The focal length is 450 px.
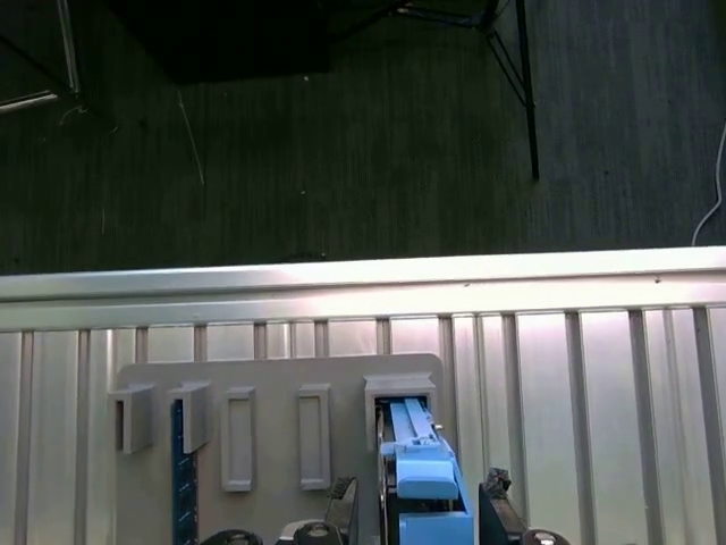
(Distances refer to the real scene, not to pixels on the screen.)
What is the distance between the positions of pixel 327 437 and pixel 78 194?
3.756 ft

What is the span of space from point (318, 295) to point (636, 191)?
1.07 meters

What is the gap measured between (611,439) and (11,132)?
143.7 centimetres

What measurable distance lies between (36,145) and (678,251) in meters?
1.37

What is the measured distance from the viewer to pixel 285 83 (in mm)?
1106

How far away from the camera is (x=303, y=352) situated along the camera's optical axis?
28.1 cm

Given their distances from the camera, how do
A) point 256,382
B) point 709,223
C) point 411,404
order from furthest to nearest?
point 709,223
point 256,382
point 411,404

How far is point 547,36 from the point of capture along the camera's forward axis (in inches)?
43.44

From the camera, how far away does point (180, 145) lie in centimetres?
111.1

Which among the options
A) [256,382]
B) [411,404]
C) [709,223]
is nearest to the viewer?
[411,404]

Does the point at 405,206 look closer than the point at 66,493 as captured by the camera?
No

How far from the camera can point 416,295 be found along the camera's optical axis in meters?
0.28

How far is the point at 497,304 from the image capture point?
284mm

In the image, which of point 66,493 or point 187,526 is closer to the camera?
point 187,526

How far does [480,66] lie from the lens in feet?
3.60

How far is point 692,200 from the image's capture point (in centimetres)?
107.4

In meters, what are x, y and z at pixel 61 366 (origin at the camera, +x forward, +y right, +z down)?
(0.282, -0.192, 0.056)

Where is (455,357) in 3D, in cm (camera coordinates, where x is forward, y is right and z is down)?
(28.2, 5.8, 5.0)

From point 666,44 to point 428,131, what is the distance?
0.64m

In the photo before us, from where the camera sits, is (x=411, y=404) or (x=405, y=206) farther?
(x=405, y=206)

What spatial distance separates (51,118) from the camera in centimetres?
113.0

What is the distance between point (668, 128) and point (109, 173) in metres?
1.39

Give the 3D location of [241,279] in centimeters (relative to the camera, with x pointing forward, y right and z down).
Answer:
(28.4, -7.7, 0.1)
